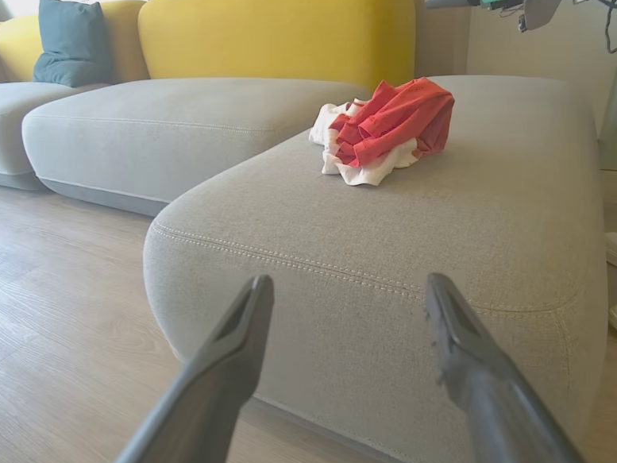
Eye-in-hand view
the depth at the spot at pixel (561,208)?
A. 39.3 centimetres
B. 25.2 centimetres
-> A
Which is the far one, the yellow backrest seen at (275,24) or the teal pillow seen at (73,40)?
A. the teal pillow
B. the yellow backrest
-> A
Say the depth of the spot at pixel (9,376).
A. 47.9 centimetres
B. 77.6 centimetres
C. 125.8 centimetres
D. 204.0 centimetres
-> B
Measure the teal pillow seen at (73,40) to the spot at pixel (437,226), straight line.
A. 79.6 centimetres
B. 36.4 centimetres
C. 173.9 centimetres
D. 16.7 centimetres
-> C
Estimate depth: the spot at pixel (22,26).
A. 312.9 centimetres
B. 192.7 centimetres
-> B
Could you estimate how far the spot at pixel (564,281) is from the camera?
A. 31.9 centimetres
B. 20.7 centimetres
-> A
